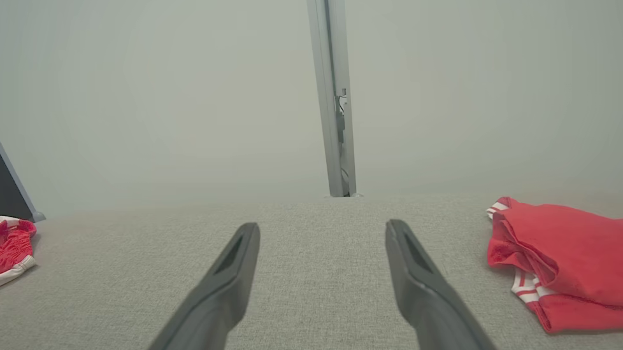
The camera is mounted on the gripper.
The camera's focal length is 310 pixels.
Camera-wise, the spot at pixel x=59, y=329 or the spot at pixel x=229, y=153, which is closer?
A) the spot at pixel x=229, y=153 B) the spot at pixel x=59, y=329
B)
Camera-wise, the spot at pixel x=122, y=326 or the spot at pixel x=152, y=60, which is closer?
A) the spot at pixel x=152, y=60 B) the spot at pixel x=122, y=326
B)
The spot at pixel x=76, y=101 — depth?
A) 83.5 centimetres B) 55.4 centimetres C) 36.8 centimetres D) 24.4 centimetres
A)
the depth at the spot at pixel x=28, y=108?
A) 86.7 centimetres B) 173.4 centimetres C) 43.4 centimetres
A)
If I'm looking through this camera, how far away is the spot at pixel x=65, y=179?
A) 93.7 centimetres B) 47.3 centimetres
A)
